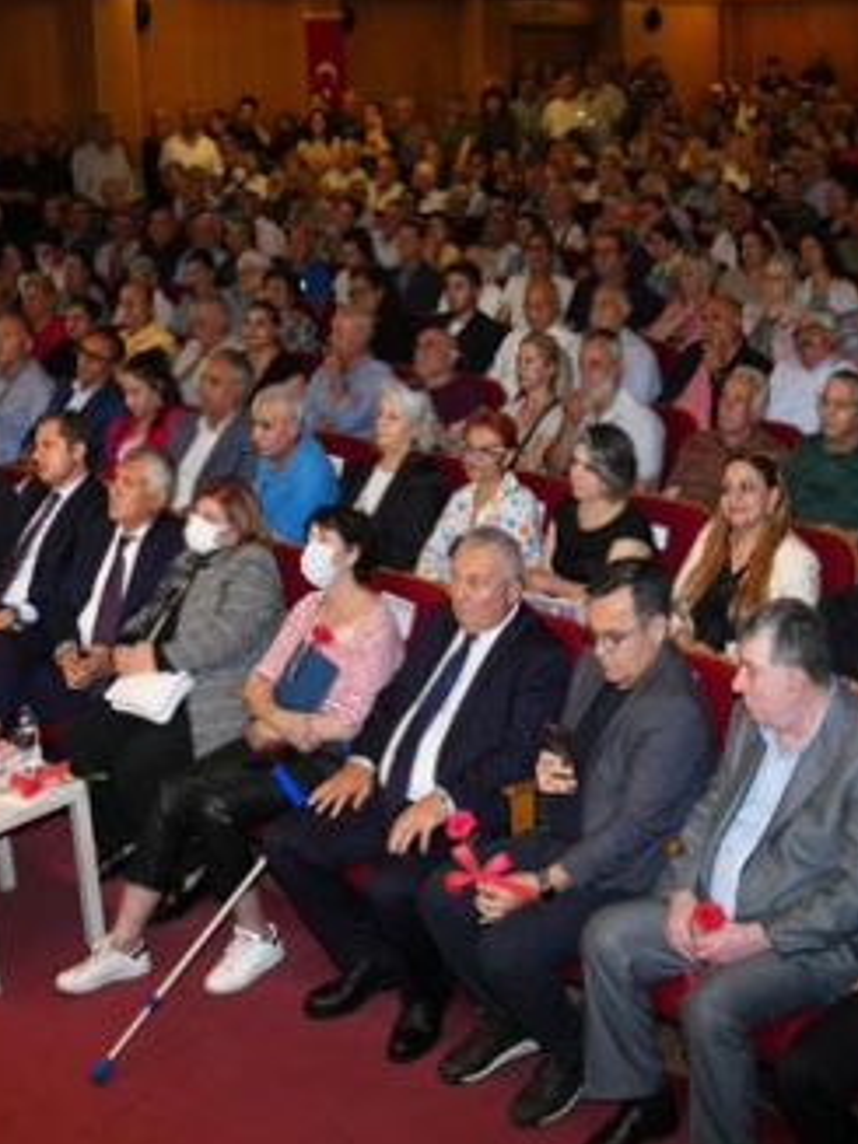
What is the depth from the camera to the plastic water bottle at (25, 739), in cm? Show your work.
Edges: (19, 705), (30, 768)
Actual size parallel to the image plane ≈ 16.7 cm
Size in pixels = √((30 - 19)² + (768 - 705)²) = 64 px
Focal length ≈ 1800 px
Distance from the camera = focal length × actual size / size in pixels = 1800 × 16.7 / 64 = 469.7 cm
